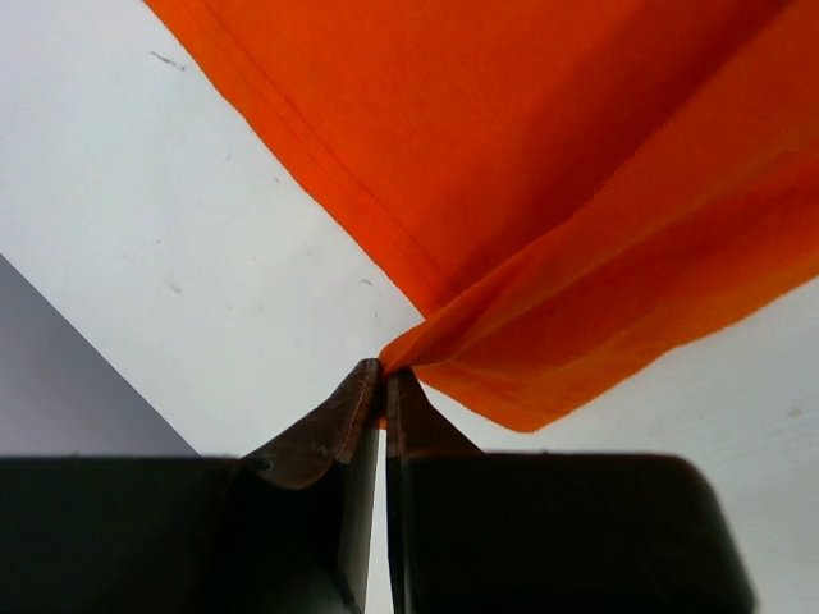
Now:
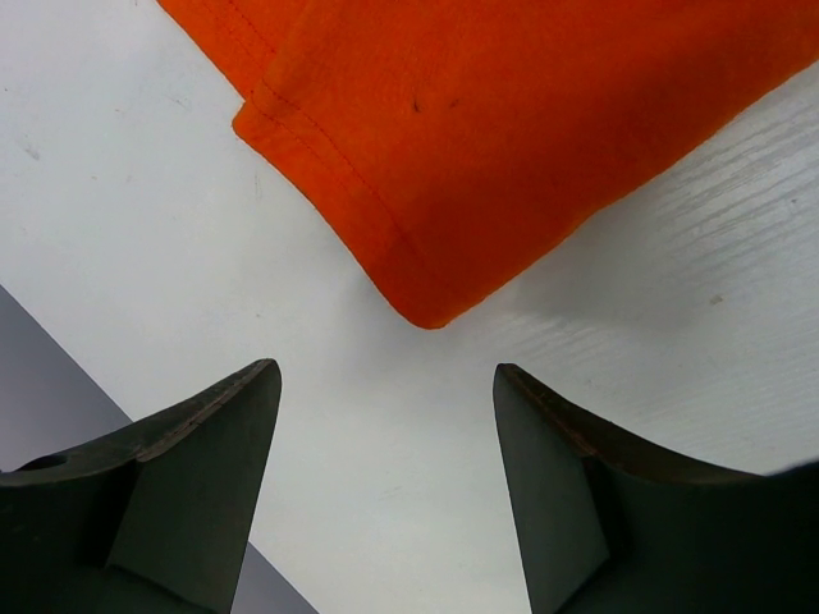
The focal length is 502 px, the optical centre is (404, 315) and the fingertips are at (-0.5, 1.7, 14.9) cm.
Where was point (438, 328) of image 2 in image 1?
[536, 434]
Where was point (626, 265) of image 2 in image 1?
[708, 384]
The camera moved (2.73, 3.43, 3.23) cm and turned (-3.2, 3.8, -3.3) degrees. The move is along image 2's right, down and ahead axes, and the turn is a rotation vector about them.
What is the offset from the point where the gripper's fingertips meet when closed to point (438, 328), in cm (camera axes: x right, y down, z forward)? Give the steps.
Same point in image 1: (536, 434)
Lens distortion: small
With the camera's turn undone = (536, 434) rotated by (3.2, -3.8, 3.3) degrees = (494, 409)
Disparity in y = 409 - 328 = 81 px
Pixels from centre = 409 - 315 = 94 px
Depth = (focal length * move down - pixels from centre * move ahead) / disparity = (502 * 3.43 - 94 * 3.23) / 81 = (1721.86 - 303.62) / 81 = 1418.24 / 81 = 17.5 cm
Right of the camera = (x - centre x) * depth / focal length = (438 - 404) * 17.5 / 502 = 1.2 cm
Down from the camera = (y - centre y) * depth / focal length = (328 - 315) * 17.5 / 502 = 0.5 cm
From the fingertips = (right, down, depth) - fingertips = (1.2, 0.5, 17.5) - (-0.5, 1.7, 14.9) = (1.7, -1.2, 2.6) cm
Between the fingers? no
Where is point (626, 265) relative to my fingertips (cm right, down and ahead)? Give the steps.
Same point in image 1: (708, 384)
Lens distortion: small
With the camera's turn undone = (708, 384) rotated by (3.2, -3.8, 3.3) degrees = (659, 369)
Disparity in y = 369 - 265 = 104 px
Pixels from centre = 369 - 315 = 54 px
Depth = (focal length * move down - pixels from centre * move ahead) / disparity = (502 * 3.43 - 54 * 3.23) / 104 = (1721.86 - 174.42) / 104 = 1547.44 / 104 = 14.9 cm
Right of the camera = (x - centre x) * depth / focal length = (626 - 404) * 14.9 / 502 = 6.6 cm
Down from the camera = (y - centre y) * depth / focal length = (265 - 315) * 14.9 / 502 = -1.5 cm
From the fingertips = (right, down, depth) - fingertips = (6.6, -1.5, 14.9) - (-0.5, 1.7, 14.9) = (7.1, -3.2, 0.0) cm
Between the fingers? no
